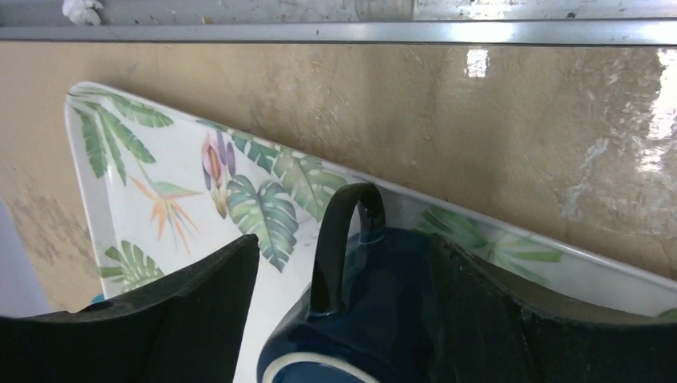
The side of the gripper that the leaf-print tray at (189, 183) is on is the left.
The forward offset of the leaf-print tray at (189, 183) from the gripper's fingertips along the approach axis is 9.2 cm.
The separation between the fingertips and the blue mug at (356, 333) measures 3.5 cm.
